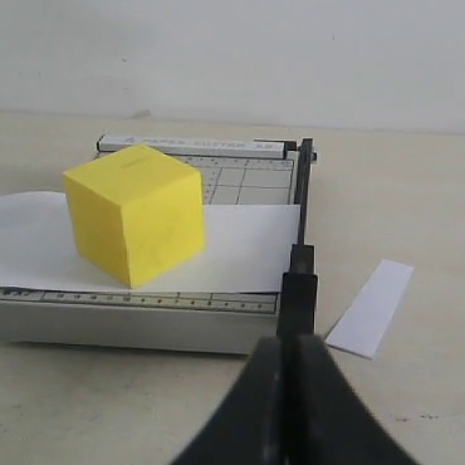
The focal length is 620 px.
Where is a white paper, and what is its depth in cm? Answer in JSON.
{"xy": [360, 329], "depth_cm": 41.0}
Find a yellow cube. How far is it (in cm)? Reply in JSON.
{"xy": [136, 206], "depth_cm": 35.9}
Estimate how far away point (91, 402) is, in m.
0.358
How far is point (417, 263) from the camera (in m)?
0.474
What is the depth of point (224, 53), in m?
0.650
